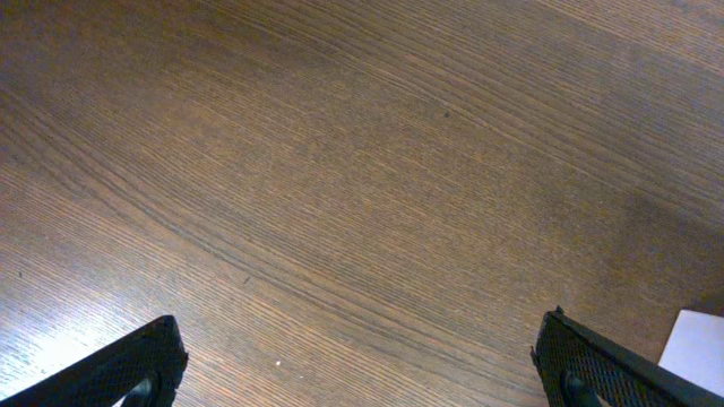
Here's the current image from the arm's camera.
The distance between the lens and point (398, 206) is 25.4 cm.
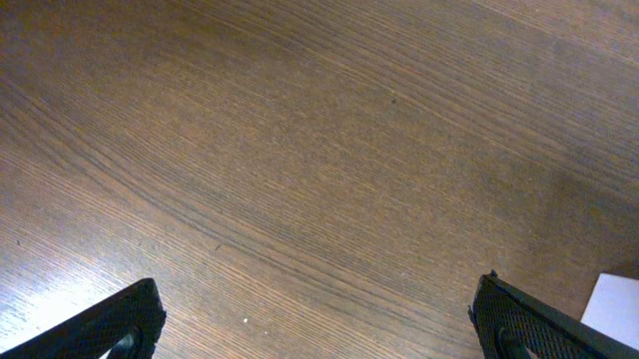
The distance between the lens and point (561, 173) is 25.0 cm.
